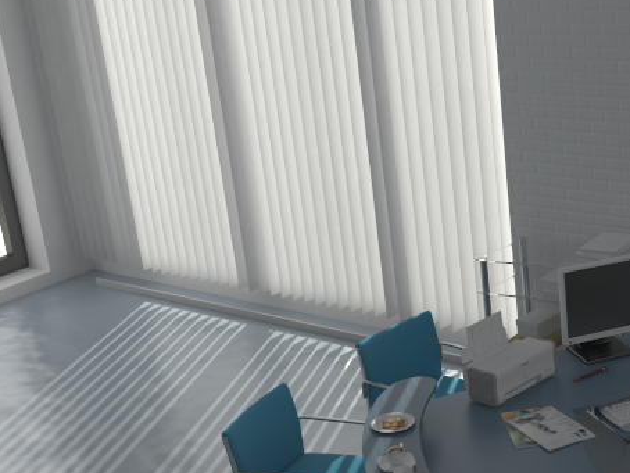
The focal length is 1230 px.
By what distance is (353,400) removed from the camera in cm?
675

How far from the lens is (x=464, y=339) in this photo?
286 inches

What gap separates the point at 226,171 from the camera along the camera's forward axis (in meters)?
8.10

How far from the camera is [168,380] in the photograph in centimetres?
737

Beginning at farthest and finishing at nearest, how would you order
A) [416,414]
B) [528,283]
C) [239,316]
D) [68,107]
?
[68,107], [239,316], [528,283], [416,414]

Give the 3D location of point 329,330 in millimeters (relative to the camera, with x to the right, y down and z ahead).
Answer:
(93, 591, 7715)

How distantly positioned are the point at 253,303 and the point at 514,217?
2570 millimetres

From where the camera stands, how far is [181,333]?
8.11 m

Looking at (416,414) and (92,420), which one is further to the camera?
(92,420)

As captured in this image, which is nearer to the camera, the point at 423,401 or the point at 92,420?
the point at 423,401

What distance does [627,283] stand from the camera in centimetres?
491

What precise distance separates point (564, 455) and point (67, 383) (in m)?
4.06

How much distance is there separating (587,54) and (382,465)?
2.71 meters

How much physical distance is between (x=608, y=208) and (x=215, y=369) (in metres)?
2.65

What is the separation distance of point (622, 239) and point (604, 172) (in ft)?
1.27

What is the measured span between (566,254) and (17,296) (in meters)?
4.74

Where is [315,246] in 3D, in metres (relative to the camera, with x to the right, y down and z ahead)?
(0.01, 0.06, 7.76)

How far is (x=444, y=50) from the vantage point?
656cm

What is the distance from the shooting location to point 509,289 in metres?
6.16

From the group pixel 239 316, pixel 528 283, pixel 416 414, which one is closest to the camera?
pixel 416 414

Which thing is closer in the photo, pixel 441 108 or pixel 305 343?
pixel 441 108

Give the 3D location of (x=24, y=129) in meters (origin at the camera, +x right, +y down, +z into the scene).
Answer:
(-2.08, -0.76, 9.19)

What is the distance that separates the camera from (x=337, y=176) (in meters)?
7.40
